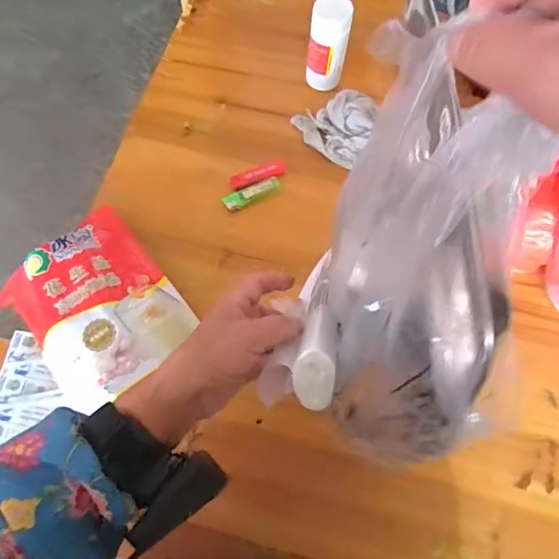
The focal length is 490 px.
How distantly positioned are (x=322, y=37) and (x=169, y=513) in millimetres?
588

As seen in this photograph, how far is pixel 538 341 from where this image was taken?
0.570m

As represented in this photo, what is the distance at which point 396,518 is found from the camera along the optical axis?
19.94 inches

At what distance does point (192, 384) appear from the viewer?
325 mm

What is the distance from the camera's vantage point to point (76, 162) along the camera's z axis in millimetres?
1585

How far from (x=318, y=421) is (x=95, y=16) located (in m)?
1.928

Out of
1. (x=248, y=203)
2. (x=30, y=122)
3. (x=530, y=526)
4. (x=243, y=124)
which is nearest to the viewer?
(x=530, y=526)

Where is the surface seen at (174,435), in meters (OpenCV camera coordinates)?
(-0.072, 0.106, 0.330)

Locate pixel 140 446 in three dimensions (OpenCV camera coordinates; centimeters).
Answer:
(-9.1, 10.9, 31.7)

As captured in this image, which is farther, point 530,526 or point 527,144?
point 530,526

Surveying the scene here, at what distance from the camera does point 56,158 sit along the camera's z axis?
157.5cm

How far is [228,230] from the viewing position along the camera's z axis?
0.612m

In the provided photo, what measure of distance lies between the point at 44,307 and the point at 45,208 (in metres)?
1.155

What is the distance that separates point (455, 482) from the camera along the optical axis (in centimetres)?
51.0

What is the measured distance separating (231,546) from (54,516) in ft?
0.846

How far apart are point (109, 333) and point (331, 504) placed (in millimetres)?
295

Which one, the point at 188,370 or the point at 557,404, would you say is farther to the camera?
the point at 557,404

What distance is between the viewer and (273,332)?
1.177 feet

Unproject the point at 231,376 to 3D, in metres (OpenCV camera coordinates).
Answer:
(-0.034, 0.067, 0.337)

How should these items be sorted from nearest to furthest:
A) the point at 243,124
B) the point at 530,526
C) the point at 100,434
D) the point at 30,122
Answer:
the point at 100,434, the point at 530,526, the point at 243,124, the point at 30,122

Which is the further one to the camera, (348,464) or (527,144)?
(348,464)

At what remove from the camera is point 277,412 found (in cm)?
54.4

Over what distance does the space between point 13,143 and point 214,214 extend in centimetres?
130.0
